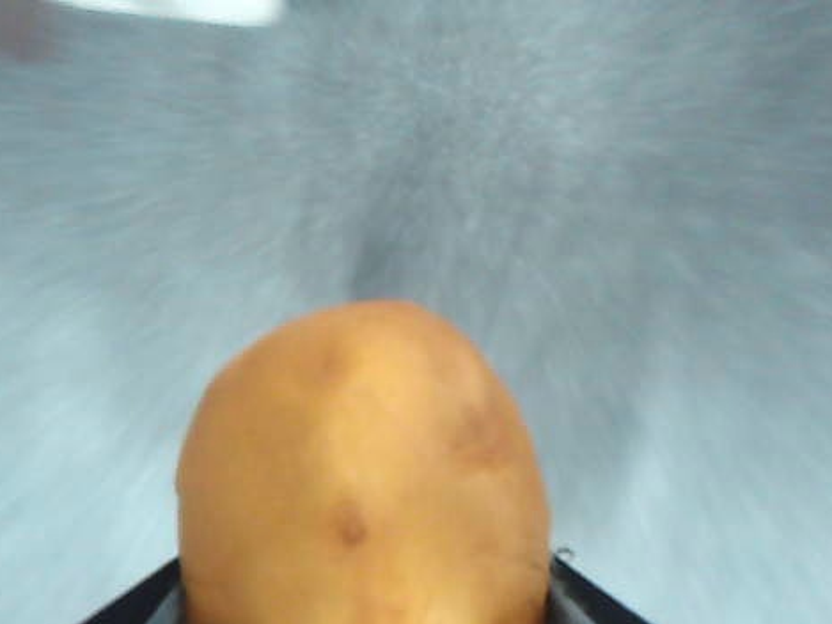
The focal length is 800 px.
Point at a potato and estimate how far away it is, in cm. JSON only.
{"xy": [366, 509], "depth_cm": 9.8}
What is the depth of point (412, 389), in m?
0.10
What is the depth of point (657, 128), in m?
0.17
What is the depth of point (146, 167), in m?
0.19
